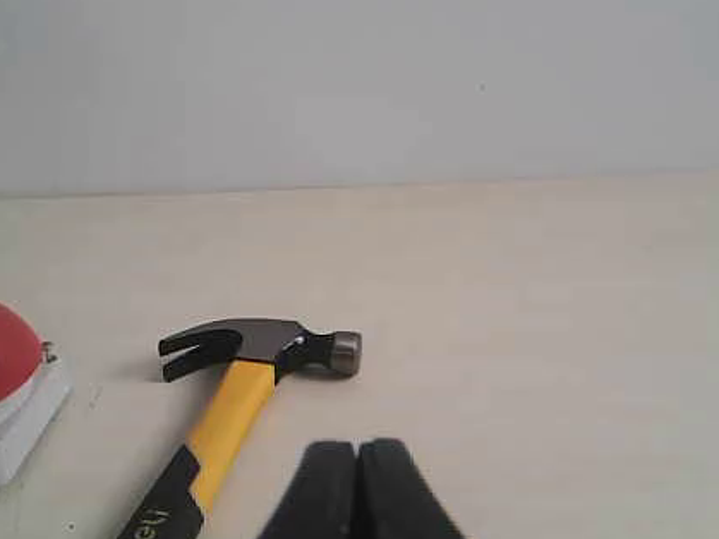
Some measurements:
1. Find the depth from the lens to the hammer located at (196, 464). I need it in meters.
0.382 m
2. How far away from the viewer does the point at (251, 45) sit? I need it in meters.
0.662 m
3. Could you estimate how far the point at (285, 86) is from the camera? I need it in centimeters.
68.0 cm
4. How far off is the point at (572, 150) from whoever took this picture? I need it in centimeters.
71.4 cm
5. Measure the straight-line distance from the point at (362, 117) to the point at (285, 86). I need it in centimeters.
6.8 cm
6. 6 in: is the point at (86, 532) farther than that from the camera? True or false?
true
